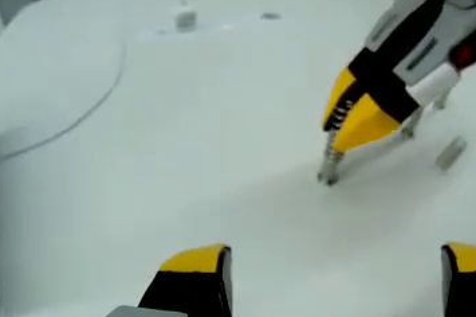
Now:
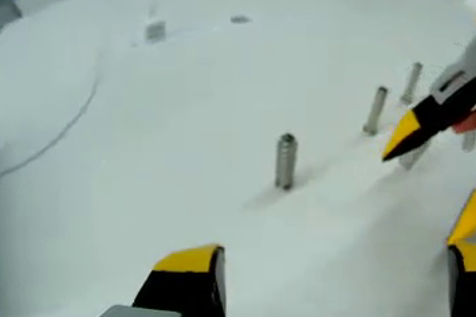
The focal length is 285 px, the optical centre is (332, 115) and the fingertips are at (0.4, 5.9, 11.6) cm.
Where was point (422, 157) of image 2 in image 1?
[456, 162]
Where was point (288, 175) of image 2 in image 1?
[332, 171]
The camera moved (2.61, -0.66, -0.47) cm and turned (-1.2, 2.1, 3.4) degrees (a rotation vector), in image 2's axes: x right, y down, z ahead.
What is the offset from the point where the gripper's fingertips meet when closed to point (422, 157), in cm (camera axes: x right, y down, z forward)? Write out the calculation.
In image 1: (456, 162)
Lens distortion: too large to triangulate
Depth by eye ≈ 30.3 cm
Right of the camera ≈ 10.0 cm
Down from the camera ≈ 4.6 cm
From the fingertips = (right, down, depth) − fingertips = (10.0, 4.6, 30.3) − (0.4, 5.9, 11.6) = (9.6, -1.3, 18.7) cm
Is that point where the fingertips would close? no
